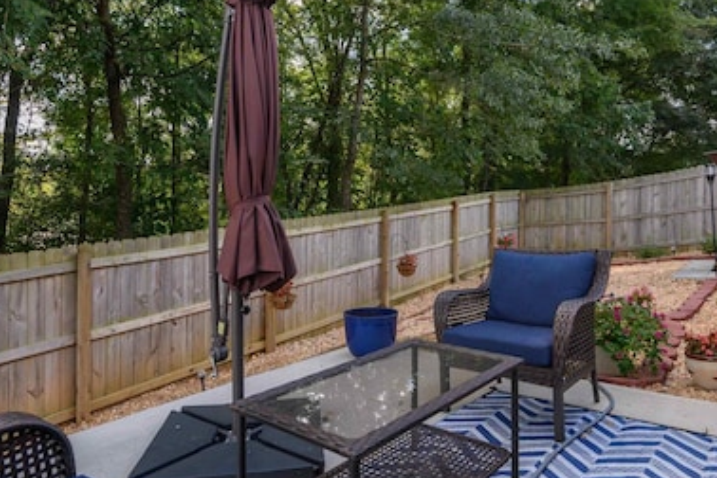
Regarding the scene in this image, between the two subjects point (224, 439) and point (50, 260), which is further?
point (50, 260)

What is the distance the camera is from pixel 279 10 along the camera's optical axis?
321 inches

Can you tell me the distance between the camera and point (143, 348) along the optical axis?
4346mm

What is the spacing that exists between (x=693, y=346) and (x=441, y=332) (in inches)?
66.6

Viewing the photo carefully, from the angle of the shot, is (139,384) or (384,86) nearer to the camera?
(139,384)

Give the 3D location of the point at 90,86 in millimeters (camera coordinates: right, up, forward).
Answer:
(-2614, 1512, 5883)

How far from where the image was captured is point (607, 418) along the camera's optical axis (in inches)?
130

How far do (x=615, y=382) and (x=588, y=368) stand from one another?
68 cm

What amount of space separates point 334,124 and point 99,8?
131 inches

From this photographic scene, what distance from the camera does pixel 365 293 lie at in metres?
6.73

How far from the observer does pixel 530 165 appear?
1310 cm

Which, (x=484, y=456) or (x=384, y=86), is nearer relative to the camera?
(x=484, y=456)

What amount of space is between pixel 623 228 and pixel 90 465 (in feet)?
33.4

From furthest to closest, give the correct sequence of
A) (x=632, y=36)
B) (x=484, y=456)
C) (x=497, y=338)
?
1. (x=632, y=36)
2. (x=497, y=338)
3. (x=484, y=456)

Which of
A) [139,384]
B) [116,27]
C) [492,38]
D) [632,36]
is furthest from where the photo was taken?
[632,36]

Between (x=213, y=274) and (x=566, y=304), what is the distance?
72.0 inches

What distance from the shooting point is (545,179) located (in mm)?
14345

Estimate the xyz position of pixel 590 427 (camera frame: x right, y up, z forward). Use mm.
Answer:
(1265, -1016, 3167)

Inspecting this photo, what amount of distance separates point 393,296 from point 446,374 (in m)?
4.40

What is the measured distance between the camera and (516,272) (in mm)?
3697

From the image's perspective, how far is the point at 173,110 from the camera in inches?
218

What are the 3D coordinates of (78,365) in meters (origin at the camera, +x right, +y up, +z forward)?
(-1.74, -0.78, 3.87)

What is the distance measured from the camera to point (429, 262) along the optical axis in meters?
8.08
